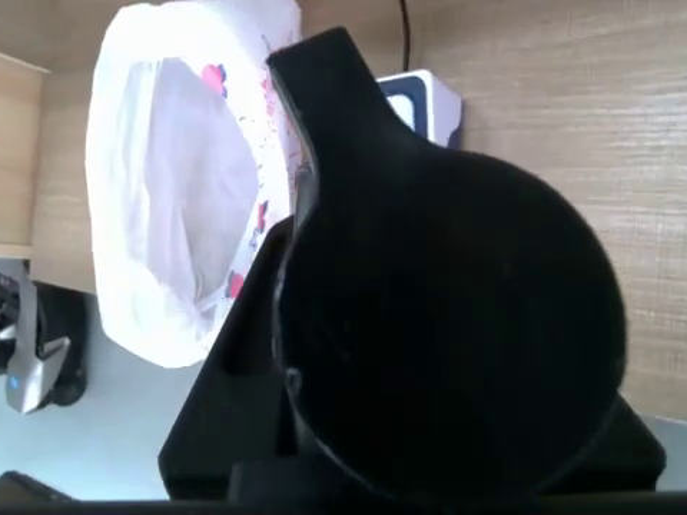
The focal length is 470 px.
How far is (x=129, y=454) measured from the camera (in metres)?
1.689

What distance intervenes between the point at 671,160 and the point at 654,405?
0.156m

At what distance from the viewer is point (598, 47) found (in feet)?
1.068

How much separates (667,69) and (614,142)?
0.174 feet

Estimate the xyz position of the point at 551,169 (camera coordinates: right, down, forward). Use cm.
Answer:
(14.9, -6.3, 33.8)

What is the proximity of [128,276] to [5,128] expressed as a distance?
437mm

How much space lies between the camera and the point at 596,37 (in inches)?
12.87

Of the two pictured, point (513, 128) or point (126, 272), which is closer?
point (513, 128)

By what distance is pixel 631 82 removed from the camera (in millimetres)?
314

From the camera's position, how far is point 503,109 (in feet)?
1.175

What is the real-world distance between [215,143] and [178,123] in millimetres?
45

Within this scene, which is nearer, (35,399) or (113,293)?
(113,293)

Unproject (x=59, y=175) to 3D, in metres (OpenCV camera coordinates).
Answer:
(-0.435, -0.126, 0.702)

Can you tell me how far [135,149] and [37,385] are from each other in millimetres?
1695

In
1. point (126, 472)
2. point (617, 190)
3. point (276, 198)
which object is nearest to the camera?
point (617, 190)

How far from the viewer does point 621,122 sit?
0.316 meters

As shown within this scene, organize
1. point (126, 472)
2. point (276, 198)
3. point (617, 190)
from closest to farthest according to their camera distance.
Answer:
point (617, 190) < point (276, 198) < point (126, 472)

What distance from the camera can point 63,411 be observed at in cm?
193.5

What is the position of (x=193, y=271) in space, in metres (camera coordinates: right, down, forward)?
(-0.166, 0.015, 0.515)

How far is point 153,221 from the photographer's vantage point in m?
0.500

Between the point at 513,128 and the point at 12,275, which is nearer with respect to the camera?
the point at 513,128

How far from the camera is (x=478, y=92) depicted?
36.9cm

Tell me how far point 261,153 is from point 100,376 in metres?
1.758
